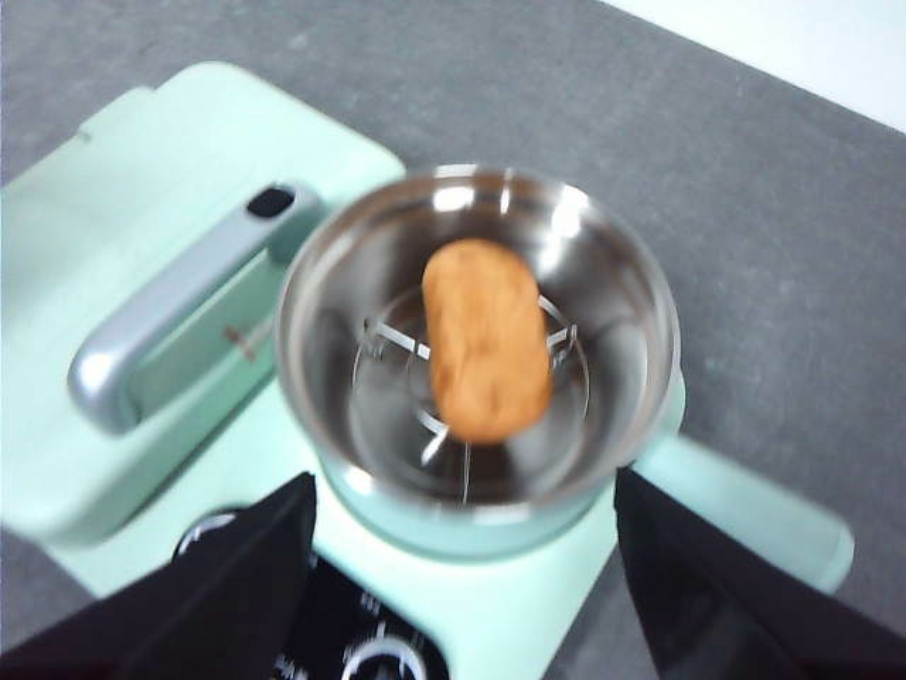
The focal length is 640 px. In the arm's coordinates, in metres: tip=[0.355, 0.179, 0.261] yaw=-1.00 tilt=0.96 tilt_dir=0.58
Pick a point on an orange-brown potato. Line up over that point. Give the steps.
Orange-brown potato: pixel (487, 357)
Where the gripper would land: (466, 640)
Offset right in the image ~ 0.007 m
Offset up in the image ~ 0.086 m
Image right, in the arm's axes = (cos(yaw), sin(yaw)) = (cos(-1.00), sin(-1.00)) = (0.540, -0.841)
Image up, in the arm's axes = (-sin(yaw), cos(yaw)) = (0.841, 0.540)
Move = offset right * image right + offset up * image up = 0.007 * (0.540, -0.841) + 0.086 * (0.841, 0.540) = (0.076, 0.041) m
New position = tip + move = (0.355, 0.179) + (0.076, 0.041) = (0.431, 0.220) m
Distance to move = sqrt(0.076**2 + 0.041**2) = 0.086 m
Already lined up (within 0.02 m)? 0.086 >= 0.02, so no
